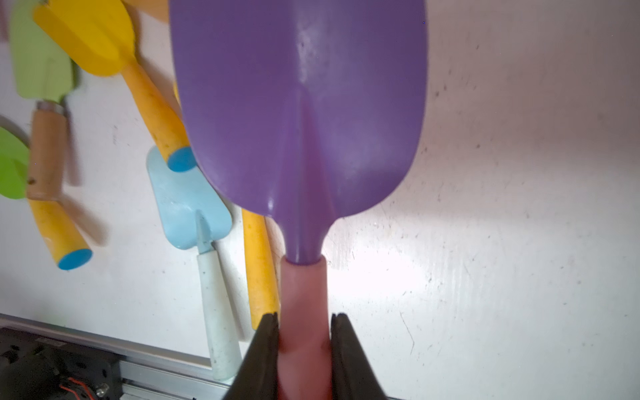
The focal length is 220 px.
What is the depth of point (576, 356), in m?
0.166
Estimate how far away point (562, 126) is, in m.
0.148
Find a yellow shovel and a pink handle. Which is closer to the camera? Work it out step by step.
Yellow shovel: pixel (90, 28), depth ≈ 19.8 cm
Pink handle: pixel (305, 345), depth ≈ 7.9 cm
Depths: 7.9 < 19.8
Answer: pink handle
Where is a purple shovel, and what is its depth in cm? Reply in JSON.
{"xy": [303, 77], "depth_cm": 7.0}
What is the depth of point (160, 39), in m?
0.194
